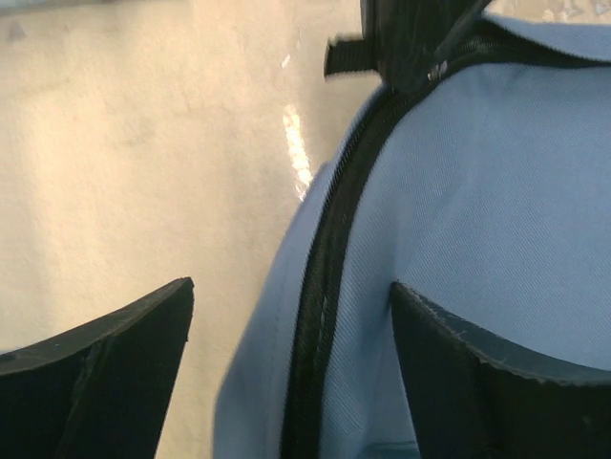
Depth comparison of the spot at pixel (534, 334) and the spot at pixel (237, 43): the farther is the spot at pixel (237, 43).
The spot at pixel (567, 307) lies at roughly 7 inches from the camera.
By my estimate, the spot at pixel (170, 252) is 10 inches from the camera.
